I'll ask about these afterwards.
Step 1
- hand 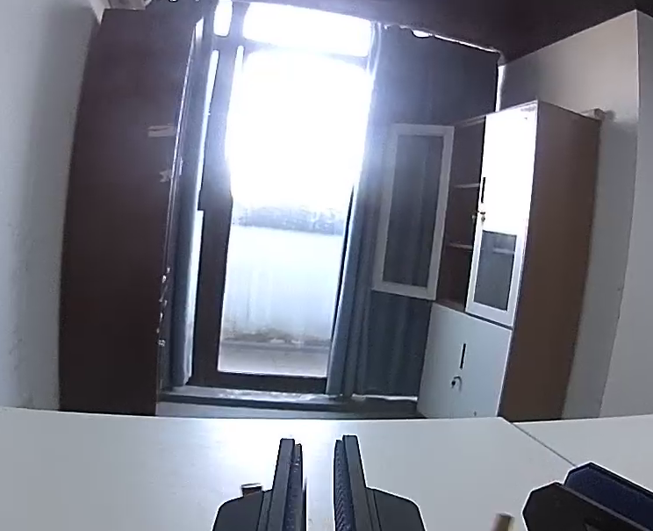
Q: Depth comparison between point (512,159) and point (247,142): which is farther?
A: Point (247,142)
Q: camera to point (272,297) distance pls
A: Approx. 3.24m
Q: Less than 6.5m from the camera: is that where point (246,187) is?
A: Yes
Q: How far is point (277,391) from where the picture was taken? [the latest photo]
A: Approx. 3.12m
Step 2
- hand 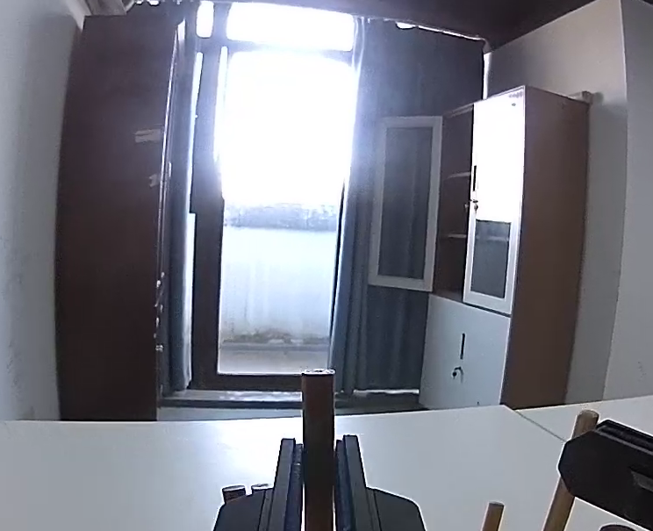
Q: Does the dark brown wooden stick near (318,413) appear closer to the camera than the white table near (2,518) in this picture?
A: Yes
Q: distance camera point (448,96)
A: Approx. 3.05m
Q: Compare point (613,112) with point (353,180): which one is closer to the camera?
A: Point (613,112)
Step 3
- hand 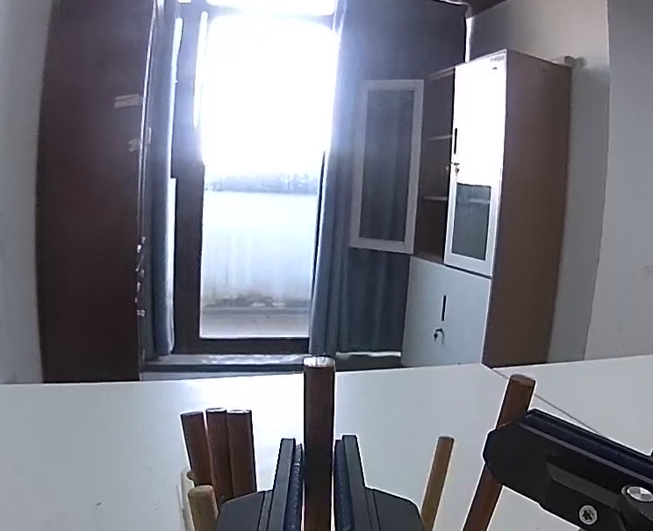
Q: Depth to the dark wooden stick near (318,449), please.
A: Approx. 0.12m
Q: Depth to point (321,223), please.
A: Approx. 3.05m
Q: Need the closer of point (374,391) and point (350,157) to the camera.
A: Point (374,391)
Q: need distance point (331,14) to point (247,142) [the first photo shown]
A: Approx. 0.93m
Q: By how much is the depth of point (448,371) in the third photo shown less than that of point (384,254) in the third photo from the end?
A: 2.08m
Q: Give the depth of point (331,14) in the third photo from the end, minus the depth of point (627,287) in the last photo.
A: 0.87m
